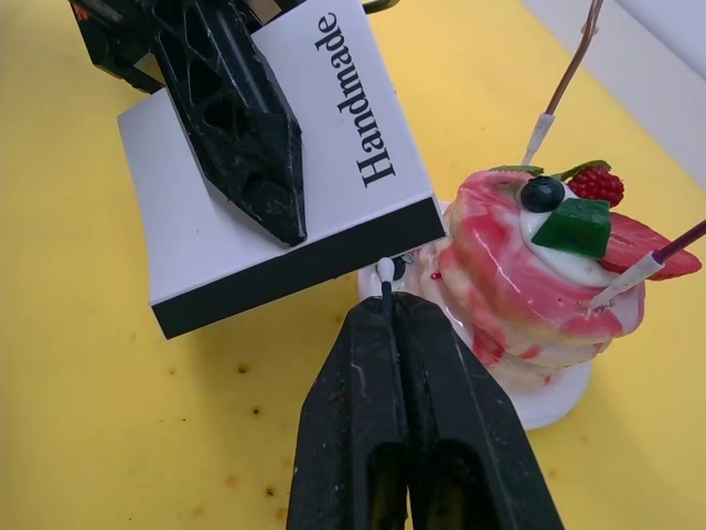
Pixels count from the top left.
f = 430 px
Query: Let me know the depth of the spot at pixel (151, 505).
A. 14.0 in
B. 8.7 in
C. 5.4 in
D. 22.4 in
Result: C. 5.4 in
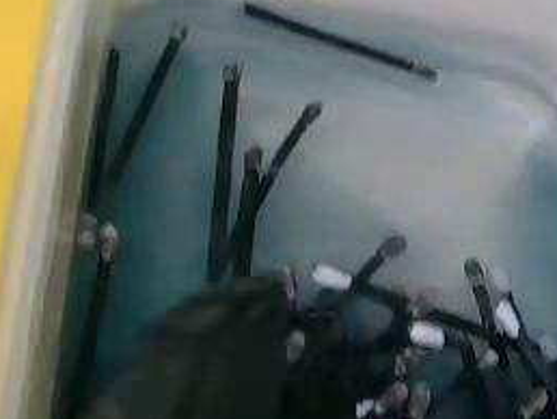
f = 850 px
Query: Let me know the depth of the spot at pixel (497, 182).
A. 4.3 in
B. 17.6 in
C. 8.7 in
D. 2.1 in
Result: C. 8.7 in
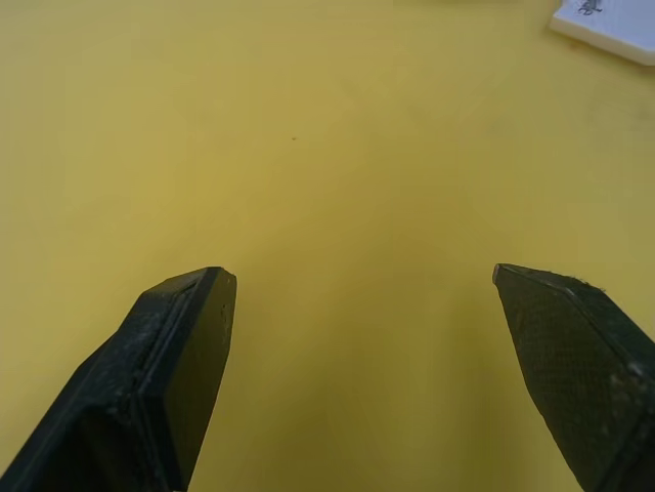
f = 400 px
Query: Let me know the depth of the spot at pixel (204, 280).
A. 6.9 in
B. 1.5 in
C. 3.2 in
Result: C. 3.2 in
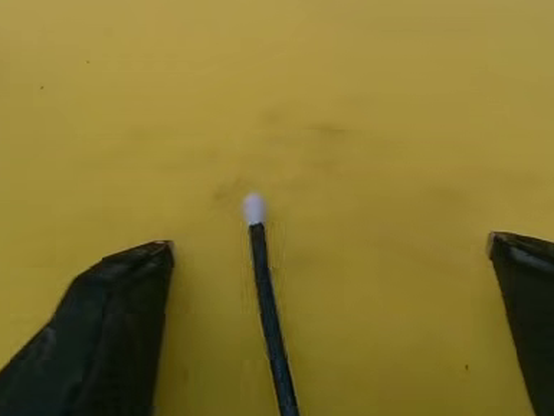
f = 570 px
Query: Let me know the depth of the spot at pixel (534, 275).
A. 7.1 in
B. 3.5 in
C. 14.6 in
D. 1.7 in
Result: B. 3.5 in
